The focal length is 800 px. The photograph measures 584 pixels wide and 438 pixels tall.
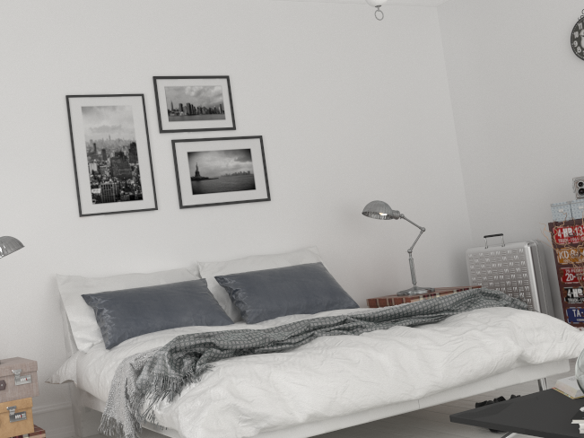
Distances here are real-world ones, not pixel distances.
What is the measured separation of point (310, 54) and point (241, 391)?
3.69 metres

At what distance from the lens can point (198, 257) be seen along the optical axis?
5506mm

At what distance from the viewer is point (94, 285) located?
4855mm

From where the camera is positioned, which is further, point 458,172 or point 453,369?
point 458,172

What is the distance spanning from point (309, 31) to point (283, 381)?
370 centimetres

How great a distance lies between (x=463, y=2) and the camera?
260 inches

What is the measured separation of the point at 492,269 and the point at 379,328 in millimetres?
2592

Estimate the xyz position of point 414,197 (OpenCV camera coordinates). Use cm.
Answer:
(99, -17, 653)

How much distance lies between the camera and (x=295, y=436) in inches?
124

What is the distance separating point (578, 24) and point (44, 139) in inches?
147

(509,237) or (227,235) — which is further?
(509,237)

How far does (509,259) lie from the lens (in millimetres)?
6075

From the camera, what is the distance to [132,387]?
354 cm

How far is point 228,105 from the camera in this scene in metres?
5.75

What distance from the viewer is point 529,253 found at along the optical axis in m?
5.96

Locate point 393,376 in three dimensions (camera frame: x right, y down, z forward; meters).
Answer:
(0.42, 0.65, 3.34)

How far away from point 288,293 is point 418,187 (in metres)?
1.97

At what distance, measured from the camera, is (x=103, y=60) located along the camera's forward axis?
5.31m

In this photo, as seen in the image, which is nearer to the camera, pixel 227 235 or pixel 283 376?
pixel 283 376

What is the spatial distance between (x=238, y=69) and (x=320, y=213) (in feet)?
4.07

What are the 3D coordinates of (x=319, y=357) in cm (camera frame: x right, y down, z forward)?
(11, 57, 332)

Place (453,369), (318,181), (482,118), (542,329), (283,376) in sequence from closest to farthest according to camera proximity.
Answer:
1. (283,376)
2. (453,369)
3. (542,329)
4. (318,181)
5. (482,118)

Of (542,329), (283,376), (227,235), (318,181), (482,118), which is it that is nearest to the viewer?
(283,376)
